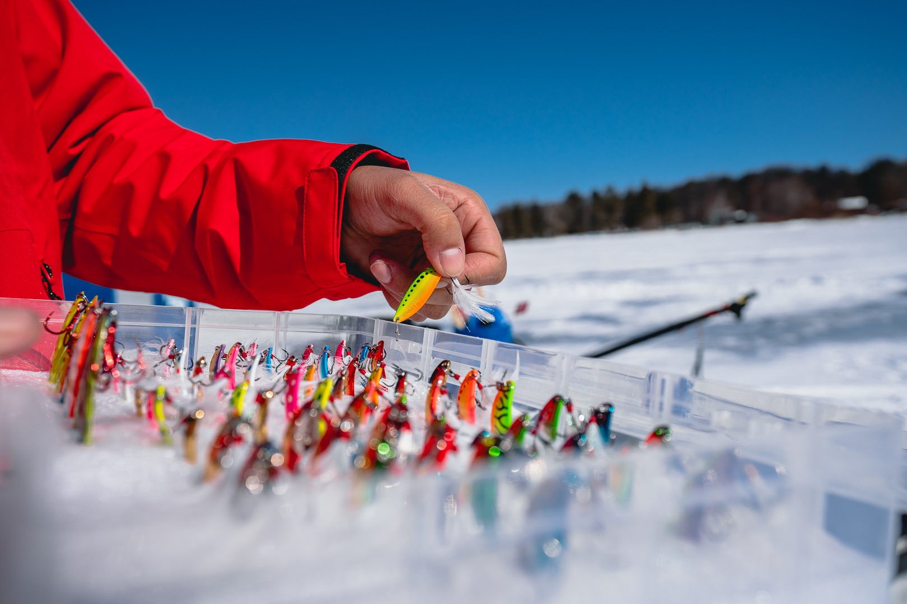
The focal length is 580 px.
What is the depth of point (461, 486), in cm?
21.8
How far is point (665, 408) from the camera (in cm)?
32.3
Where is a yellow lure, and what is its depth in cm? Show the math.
Location: (417, 295)
Endpoints: (396, 322), (435, 270)
Size in pixels = √((435 - 396)² + (322 - 270)²) = 65 px
True size ≈ 5.4 cm
Depth = focal length · true size / size in pixels = 580 · 5.4 / 65 = 48.2 cm
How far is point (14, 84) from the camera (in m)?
0.562
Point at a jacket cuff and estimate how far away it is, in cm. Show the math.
Location: (331, 219)
Endpoints: (326, 293), (349, 147)
Size in pixels = √((349 - 326)² + (293 - 147)²) = 148 px
True size ≈ 13.8 cm
Depth = focal length · true size / size in pixels = 580 · 13.8 / 148 = 54.1 cm
